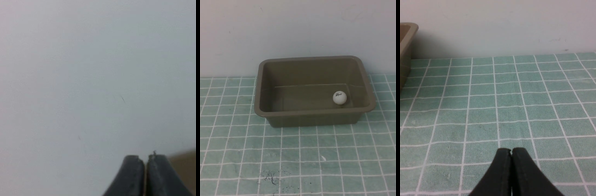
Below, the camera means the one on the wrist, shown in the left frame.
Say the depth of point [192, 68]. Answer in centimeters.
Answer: The camera sees point [192, 68] at a depth of 70.4 centimeters.
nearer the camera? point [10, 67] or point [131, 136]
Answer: Comparing point [10, 67] and point [131, 136], the smaller distance from the camera belongs to point [10, 67].
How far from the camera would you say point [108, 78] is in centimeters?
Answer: The image puts point [108, 78] at a depth of 67.4 centimeters.
